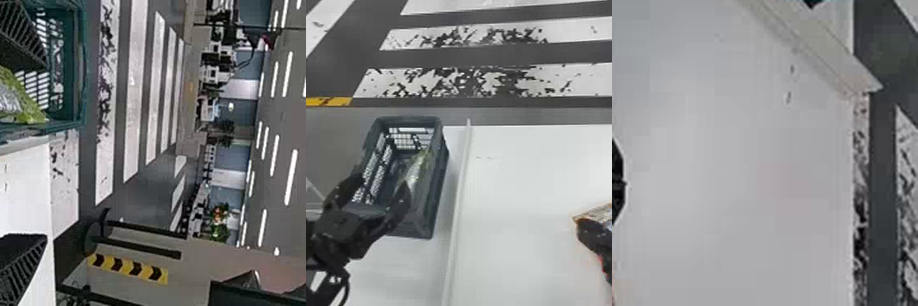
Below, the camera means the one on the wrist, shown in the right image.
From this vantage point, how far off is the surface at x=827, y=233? About 524 mm from the camera.
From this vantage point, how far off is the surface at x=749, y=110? About 465 mm from the camera.
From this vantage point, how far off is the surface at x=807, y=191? About 511 mm from the camera.
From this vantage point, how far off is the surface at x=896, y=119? About 2801 mm from the camera.
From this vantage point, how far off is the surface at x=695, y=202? About 382 mm from the camera.
